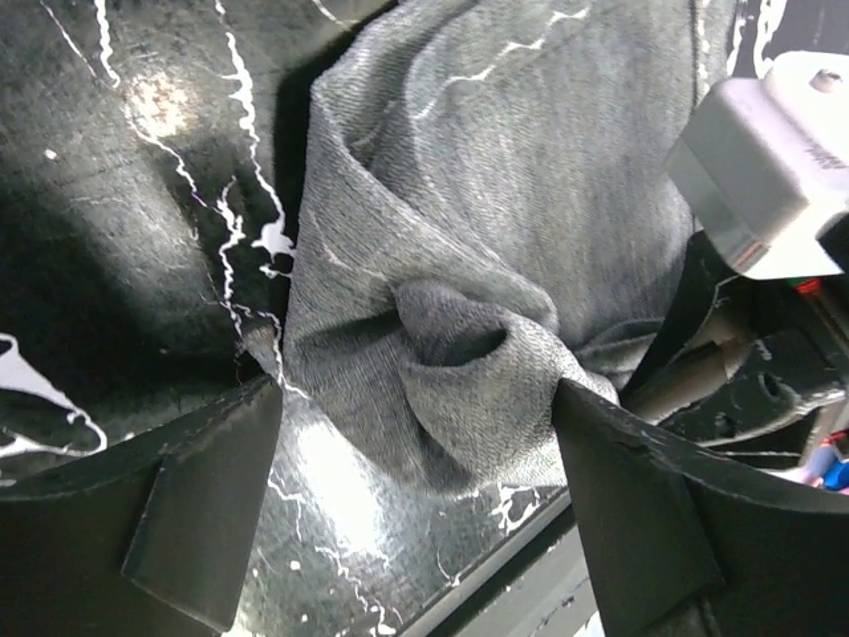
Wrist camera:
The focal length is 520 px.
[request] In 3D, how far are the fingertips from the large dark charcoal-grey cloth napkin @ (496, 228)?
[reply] Distance is 2.6 in.
